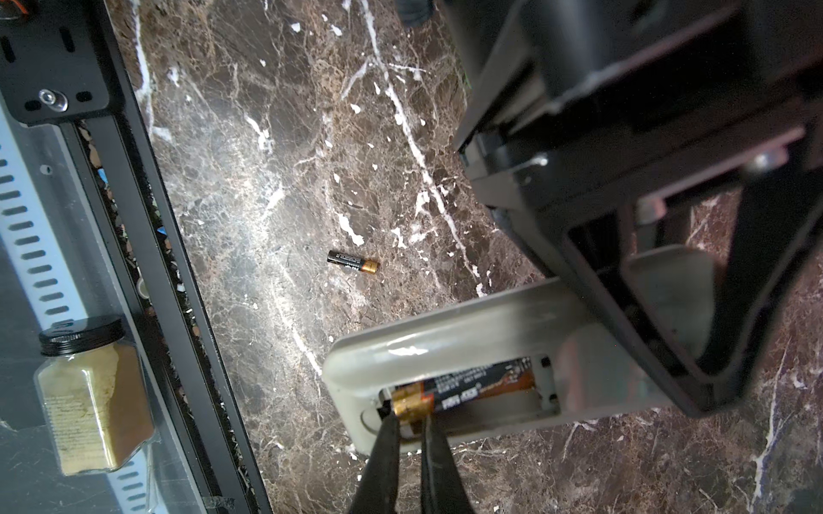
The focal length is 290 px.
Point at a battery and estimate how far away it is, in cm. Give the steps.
Position in the image: (432, 395)
Opposite edges: (392, 407), (531, 370)
Apparent size = sqrt((531 - 392)^2 + (407 - 370)^2) = 144 px
Actual size: about 4.8 cm
Depth = focal length * actual size / apparent size = 290 * 4.8 / 144 = 9.7 cm
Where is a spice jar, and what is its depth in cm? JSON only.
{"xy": [90, 377], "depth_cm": 20.8}
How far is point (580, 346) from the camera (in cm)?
8.7
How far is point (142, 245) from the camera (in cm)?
23.9
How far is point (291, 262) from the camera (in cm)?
25.4
